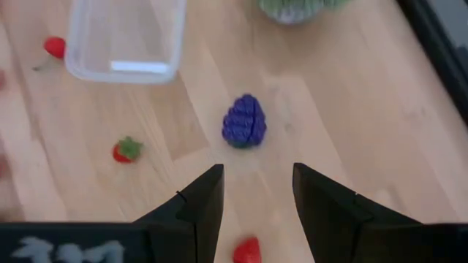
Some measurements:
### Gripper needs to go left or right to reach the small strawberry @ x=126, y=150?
left

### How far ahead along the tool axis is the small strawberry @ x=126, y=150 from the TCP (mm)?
153

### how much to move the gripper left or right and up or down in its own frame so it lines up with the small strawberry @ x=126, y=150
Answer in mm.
left 138; down 60

